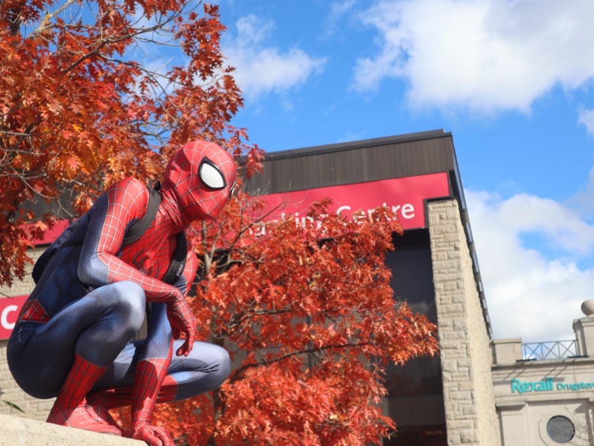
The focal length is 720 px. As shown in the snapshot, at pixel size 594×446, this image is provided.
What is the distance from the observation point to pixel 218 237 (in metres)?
10.9

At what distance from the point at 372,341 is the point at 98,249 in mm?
7482

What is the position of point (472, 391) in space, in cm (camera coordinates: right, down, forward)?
(363, 348, 1495)

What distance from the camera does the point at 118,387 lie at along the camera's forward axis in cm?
365

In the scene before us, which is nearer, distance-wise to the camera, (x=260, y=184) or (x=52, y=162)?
(x=52, y=162)

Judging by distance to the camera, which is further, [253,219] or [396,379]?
[396,379]

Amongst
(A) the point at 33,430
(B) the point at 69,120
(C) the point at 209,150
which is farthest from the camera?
(B) the point at 69,120

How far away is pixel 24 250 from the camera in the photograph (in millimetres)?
8363

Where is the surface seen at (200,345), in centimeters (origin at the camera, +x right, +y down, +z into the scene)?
(-52, 66, 384)

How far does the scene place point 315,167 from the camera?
17.2 metres

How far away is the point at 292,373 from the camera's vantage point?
9.83 m

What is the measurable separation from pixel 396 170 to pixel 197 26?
27.8 feet

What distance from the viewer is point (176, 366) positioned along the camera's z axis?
3756 millimetres

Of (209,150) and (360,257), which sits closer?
(209,150)

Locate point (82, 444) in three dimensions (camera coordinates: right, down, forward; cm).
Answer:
(-84, 86, 278)

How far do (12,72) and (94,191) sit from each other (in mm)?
2398

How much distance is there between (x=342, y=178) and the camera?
55.4ft

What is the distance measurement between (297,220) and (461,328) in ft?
14.6

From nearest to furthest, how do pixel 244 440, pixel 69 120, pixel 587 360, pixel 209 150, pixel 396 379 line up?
pixel 209 150
pixel 69 120
pixel 244 440
pixel 396 379
pixel 587 360

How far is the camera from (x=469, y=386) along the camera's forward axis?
49.2 feet

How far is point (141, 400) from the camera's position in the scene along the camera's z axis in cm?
349

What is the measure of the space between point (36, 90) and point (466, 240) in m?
14.7

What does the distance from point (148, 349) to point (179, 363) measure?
26 centimetres
